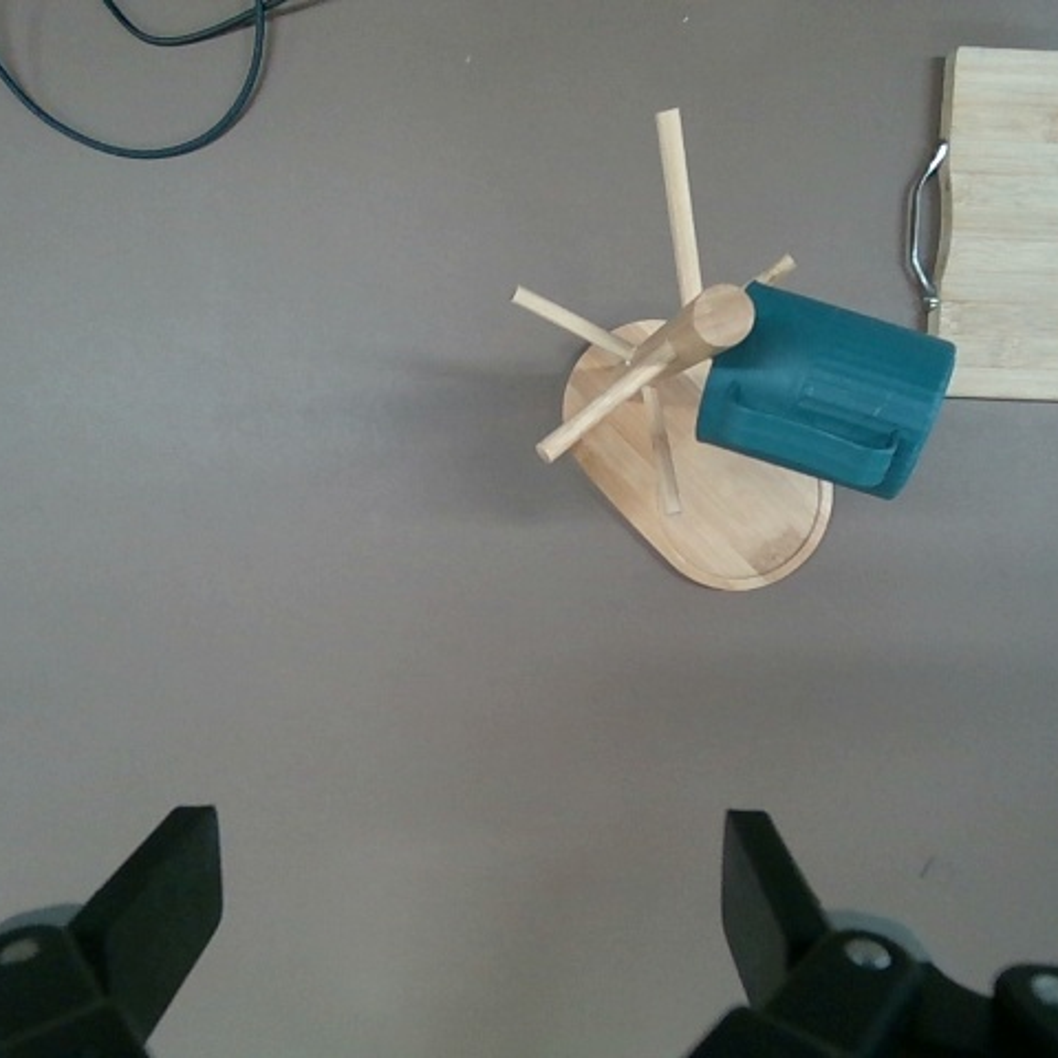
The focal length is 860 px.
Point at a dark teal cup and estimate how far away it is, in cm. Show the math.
Location: (829, 395)
Endpoints: (800, 470), (849, 312)
Span in the image = sqrt((849 - 800)^2 + (470 - 312)^2) = 165 px
True span: about 7.1 cm
Depth = focal length * true span / span in the image = 860 * 7.1 / 165 = 37.0 cm
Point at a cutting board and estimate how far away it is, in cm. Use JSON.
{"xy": [1026, 186], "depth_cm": 59.5}
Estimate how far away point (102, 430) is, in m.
0.613
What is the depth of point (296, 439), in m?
0.617
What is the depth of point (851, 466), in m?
0.368
